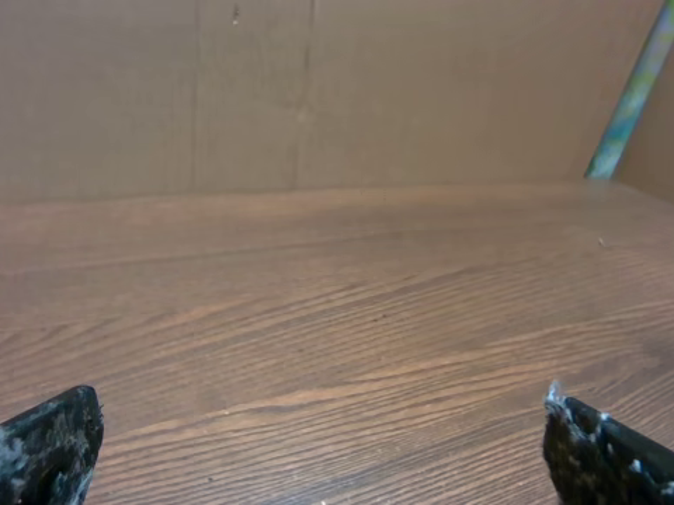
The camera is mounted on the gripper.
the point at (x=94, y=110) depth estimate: 51 cm.
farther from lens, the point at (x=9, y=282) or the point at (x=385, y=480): The point at (x=9, y=282).
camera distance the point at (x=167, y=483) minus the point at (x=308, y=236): -29 cm.
